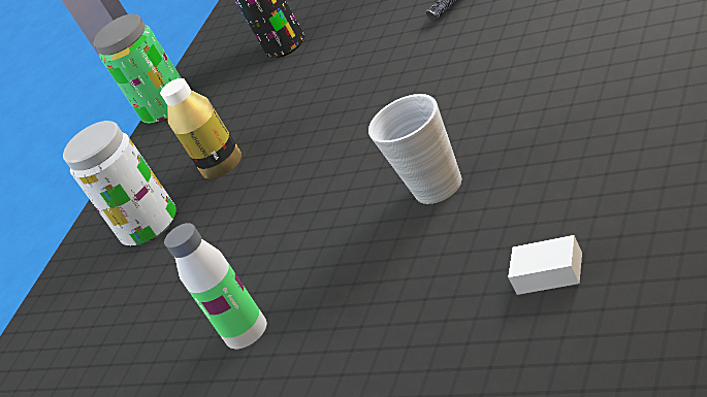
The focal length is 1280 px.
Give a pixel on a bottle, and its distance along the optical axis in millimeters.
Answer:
(200, 130), 1372 millimeters

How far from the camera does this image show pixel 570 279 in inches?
40.55

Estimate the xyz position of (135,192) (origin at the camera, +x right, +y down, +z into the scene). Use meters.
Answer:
(-0.227, -0.006, 1.329)

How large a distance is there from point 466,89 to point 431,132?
7.33 inches

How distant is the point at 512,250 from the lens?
3.495 feet

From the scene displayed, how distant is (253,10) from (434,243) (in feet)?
1.60

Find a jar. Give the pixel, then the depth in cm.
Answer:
[120,184], 131.7 cm

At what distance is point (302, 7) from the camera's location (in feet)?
5.37

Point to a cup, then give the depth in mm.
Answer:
(418, 150), 1152 mm

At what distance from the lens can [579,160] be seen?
1.15 meters

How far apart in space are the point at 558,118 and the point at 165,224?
0.43m

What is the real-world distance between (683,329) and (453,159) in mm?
314

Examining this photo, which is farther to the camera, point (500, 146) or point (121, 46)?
point (121, 46)

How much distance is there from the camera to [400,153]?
1154 mm

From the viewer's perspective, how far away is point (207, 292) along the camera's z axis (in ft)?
3.67

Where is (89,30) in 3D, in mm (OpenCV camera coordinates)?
(-548, -349, 2651)

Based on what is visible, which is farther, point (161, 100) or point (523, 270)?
point (161, 100)

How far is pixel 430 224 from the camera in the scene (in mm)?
1175

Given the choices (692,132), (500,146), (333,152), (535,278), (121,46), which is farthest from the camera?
(121,46)

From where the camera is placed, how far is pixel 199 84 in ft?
5.25
